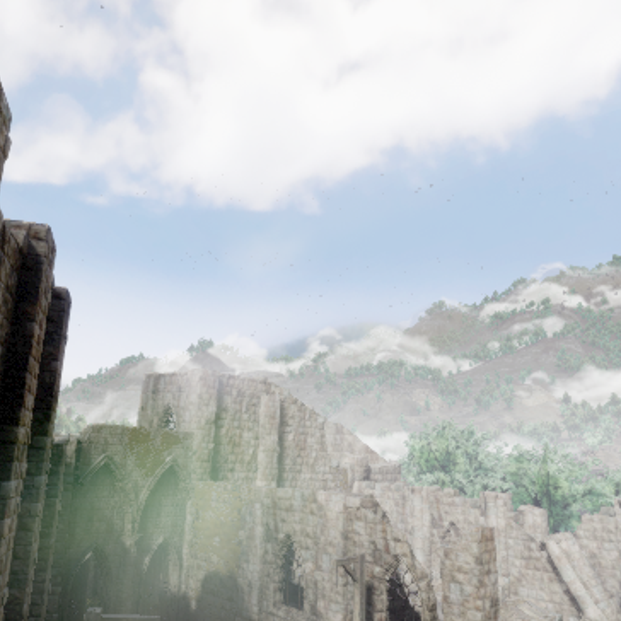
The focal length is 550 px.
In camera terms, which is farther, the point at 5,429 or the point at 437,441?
the point at 437,441

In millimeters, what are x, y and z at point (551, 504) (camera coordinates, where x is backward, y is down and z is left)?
(-40452, 13515, -16411)

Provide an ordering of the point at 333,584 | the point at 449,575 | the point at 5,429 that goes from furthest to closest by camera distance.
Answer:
the point at 333,584 > the point at 449,575 > the point at 5,429

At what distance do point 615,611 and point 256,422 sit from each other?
65.9ft

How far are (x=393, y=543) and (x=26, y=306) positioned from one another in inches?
636

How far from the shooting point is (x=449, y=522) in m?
34.3

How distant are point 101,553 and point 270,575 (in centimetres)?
763

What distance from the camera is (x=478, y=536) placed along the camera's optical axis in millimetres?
18642

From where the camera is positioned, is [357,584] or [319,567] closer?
[357,584]

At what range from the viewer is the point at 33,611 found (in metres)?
16.5

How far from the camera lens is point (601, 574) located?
110 ft

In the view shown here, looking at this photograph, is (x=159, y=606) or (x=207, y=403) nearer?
(x=159, y=606)

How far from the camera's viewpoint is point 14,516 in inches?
396

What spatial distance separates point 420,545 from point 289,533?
550 inches

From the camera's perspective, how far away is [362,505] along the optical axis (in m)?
22.0

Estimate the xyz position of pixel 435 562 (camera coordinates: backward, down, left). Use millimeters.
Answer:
(-34372, 15301, -7323)

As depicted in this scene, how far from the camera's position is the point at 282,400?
3488 cm

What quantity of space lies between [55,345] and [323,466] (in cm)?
2593

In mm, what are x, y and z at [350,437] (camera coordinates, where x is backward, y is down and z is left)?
(-46221, 10625, -3005)

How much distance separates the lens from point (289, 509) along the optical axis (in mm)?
24154

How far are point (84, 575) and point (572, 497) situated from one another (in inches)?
1275

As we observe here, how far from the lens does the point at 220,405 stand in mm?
30977

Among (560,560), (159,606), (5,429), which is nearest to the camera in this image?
(5,429)
